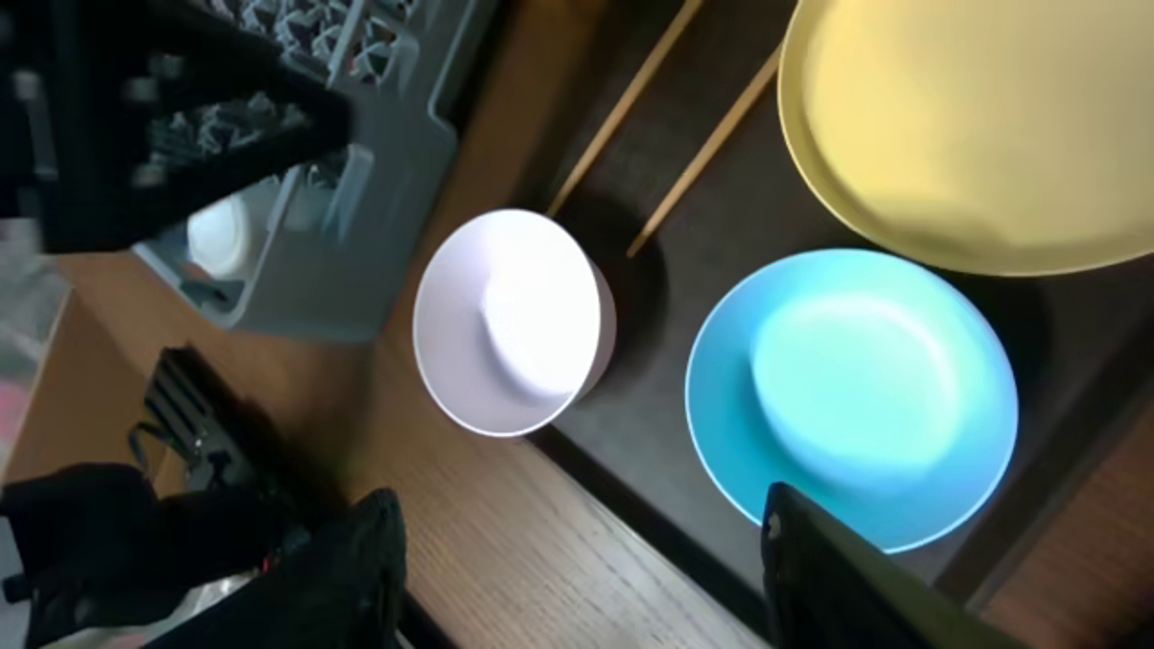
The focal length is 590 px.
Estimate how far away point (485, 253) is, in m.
0.340
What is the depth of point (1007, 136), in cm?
24.4
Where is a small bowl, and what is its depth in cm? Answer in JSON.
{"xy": [514, 314], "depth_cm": 35.8}
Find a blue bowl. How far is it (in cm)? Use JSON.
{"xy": [851, 393], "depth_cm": 26.5}
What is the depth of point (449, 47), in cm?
35.6
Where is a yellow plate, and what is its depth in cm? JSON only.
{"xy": [967, 105], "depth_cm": 25.2}
